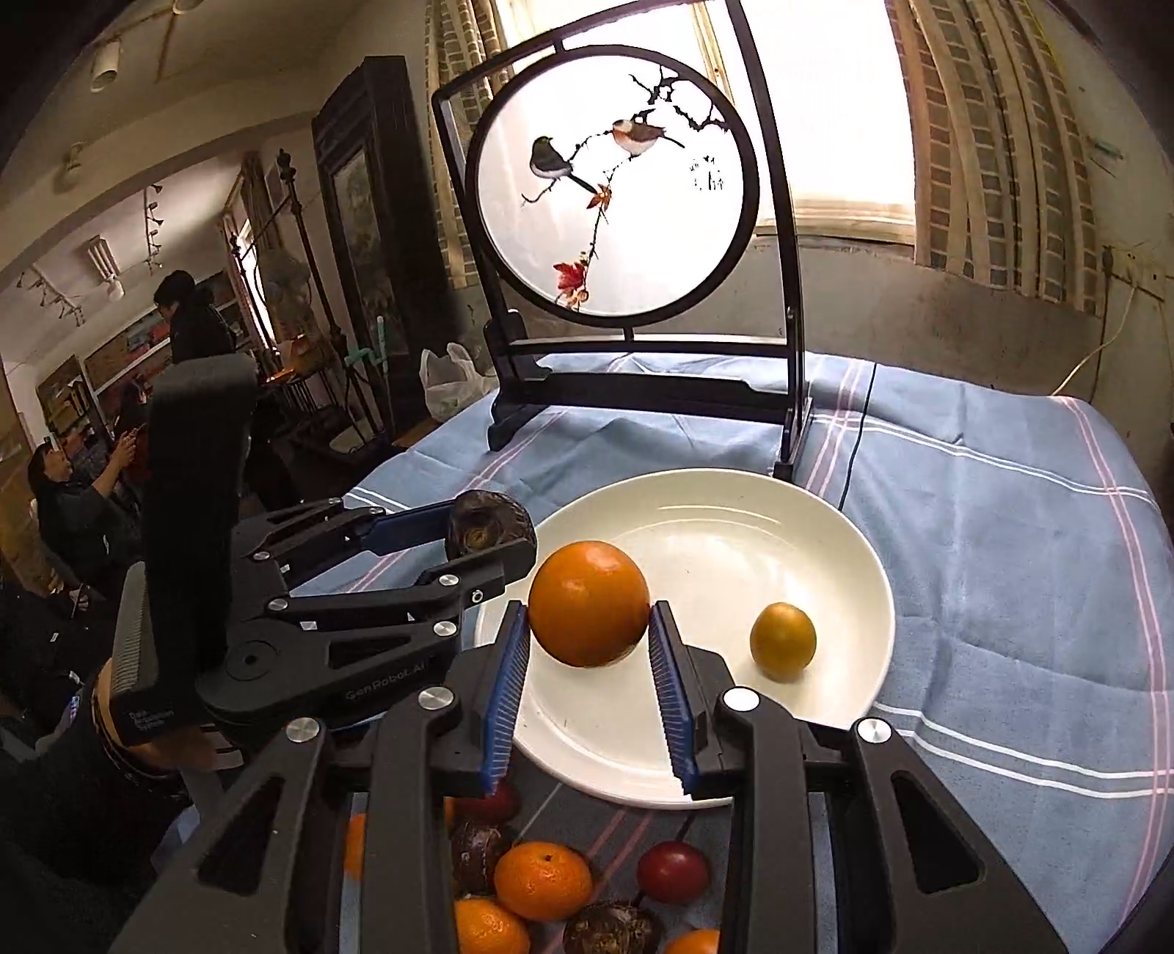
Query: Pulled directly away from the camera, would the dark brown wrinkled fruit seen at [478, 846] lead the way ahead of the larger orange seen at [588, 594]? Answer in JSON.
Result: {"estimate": "yes"}
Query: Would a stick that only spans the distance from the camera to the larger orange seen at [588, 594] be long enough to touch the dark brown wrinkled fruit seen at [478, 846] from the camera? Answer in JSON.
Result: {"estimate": "no"}
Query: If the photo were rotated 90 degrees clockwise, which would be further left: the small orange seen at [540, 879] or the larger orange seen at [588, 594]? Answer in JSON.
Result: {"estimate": "the small orange"}
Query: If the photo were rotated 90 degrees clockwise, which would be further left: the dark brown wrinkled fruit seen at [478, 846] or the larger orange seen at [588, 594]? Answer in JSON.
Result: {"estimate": "the dark brown wrinkled fruit"}
